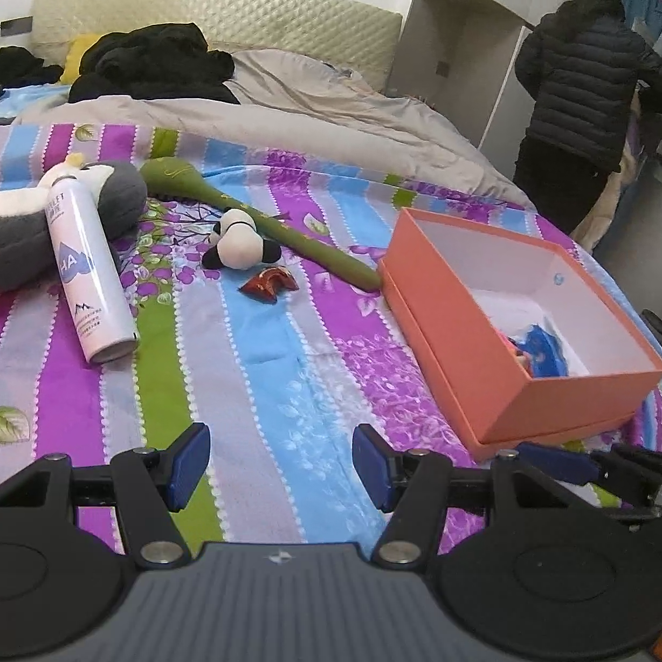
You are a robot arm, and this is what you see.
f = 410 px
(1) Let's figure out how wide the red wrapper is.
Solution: 4.1 cm
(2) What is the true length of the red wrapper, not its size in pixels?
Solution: 6.3 cm
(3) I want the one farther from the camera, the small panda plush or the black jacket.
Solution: the black jacket
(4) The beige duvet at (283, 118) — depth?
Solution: 78.8 cm
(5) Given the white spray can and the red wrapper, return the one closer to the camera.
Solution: the white spray can
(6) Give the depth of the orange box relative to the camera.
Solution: 37.1 cm
